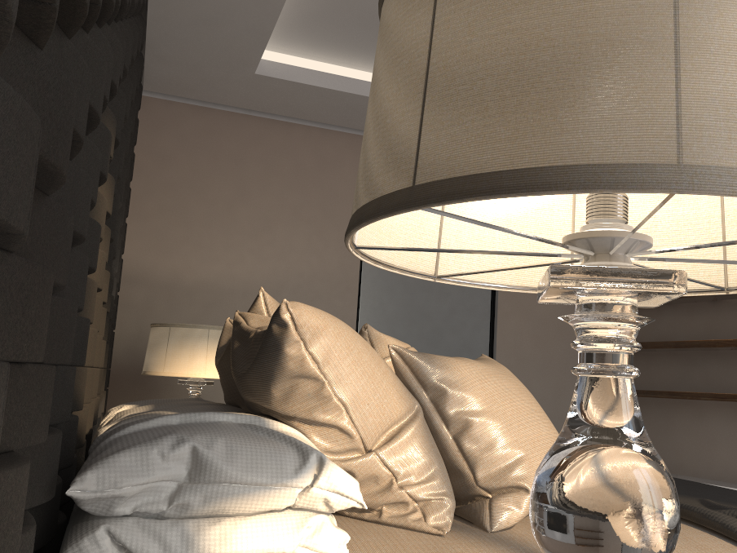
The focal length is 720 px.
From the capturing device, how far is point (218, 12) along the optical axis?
330 cm

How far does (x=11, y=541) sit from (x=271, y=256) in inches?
149

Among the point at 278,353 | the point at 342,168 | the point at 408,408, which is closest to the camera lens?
the point at 278,353

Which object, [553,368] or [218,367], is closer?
[218,367]

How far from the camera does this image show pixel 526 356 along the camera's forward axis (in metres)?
4.90

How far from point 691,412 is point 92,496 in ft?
14.4

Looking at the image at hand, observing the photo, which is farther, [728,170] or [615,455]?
[615,455]

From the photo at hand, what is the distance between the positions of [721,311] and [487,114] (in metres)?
4.62

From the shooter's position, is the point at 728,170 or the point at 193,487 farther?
the point at 193,487

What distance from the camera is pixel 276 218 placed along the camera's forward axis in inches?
178

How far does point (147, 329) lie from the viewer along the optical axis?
166 inches

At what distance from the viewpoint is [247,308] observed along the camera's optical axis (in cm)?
440

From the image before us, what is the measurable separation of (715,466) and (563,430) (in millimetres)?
4444

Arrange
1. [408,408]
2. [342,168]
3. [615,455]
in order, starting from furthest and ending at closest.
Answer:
[342,168]
[408,408]
[615,455]

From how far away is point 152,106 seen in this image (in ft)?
14.4

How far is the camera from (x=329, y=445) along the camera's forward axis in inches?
56.1

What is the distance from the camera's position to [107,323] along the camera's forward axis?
2.84m

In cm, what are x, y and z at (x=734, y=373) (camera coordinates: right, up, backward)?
(232, -62, -435)

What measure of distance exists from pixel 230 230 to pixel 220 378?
236cm

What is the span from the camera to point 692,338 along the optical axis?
4664 millimetres

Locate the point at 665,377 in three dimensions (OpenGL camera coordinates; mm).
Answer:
(2067, -702, -4826)

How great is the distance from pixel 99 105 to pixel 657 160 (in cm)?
101

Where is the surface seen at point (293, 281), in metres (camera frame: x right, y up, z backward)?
(-0.46, -0.03, -4.50)
